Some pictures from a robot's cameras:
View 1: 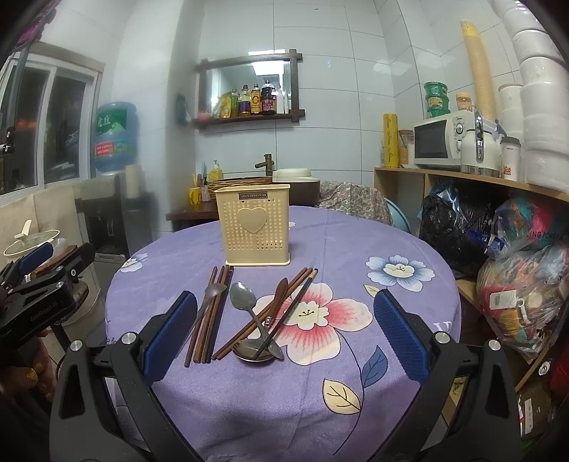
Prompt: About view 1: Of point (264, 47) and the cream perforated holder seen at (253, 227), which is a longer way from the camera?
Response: point (264, 47)

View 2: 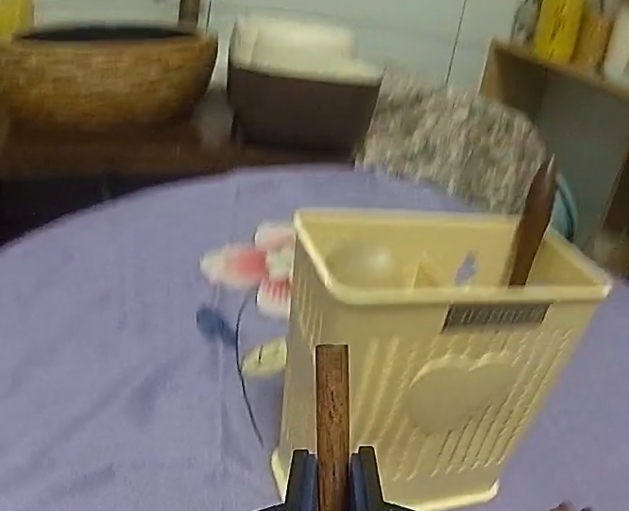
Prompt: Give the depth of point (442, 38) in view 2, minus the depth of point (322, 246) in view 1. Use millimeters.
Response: 796 millimetres

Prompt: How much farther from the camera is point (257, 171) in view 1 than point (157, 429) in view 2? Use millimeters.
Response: 1120 millimetres

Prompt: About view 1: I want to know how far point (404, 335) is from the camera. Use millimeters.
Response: 72 millimetres

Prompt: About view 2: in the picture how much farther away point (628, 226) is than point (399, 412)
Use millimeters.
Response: 931 millimetres

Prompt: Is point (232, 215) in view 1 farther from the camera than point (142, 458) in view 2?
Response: yes

